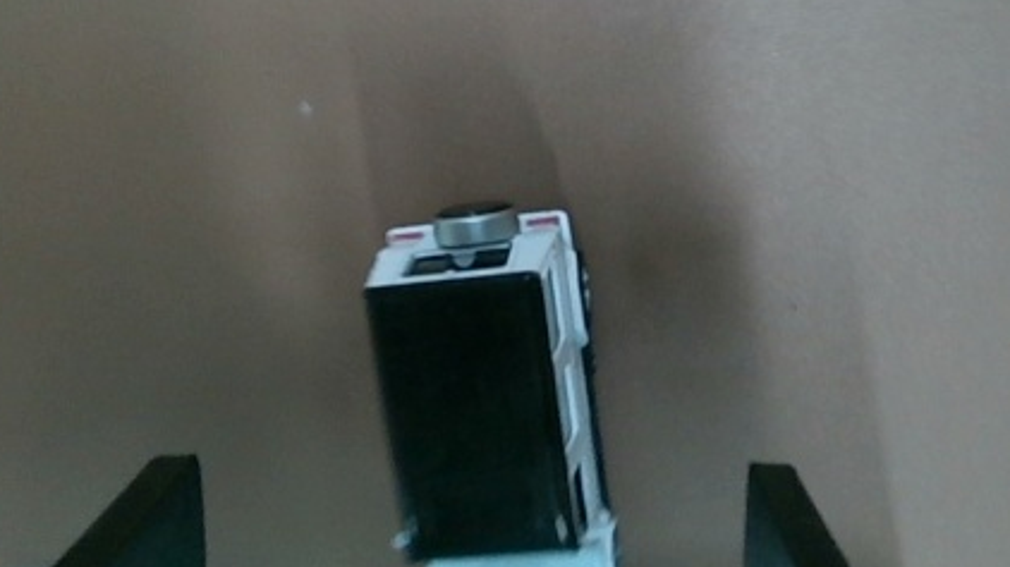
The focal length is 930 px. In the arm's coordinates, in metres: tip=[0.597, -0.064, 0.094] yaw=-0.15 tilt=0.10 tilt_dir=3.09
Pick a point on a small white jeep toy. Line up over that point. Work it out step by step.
Small white jeep toy: at (484, 455)
Going straight down, the gripper lands at: (513, 394)
Offset right in the picture ≈ -0.007 m
Offset up in the picture ≈ -0.015 m
Picture right, in the arm's axes = (cos(yaw), sin(yaw)) = (cos(-0.15), sin(-0.15)) = (0.989, -0.149)
Picture up, in the arm's axes = (-sin(yaw), cos(yaw)) = (0.149, 0.989)
Move = offset right × picture right + offset up × picture up = -0.007 × (0.989, -0.149) + (-0.015) × (0.149, 0.989) = (-0.009, -0.014) m
New position = tip + move = (0.597, -0.064) + (-0.009, -0.014) = (0.588, -0.078) m
Length of the move = √((-0.009)² + (-0.014)²) = 0.017 m
Lined up before the move (within 0.02 m)? 0.017 < 0.02, so yes
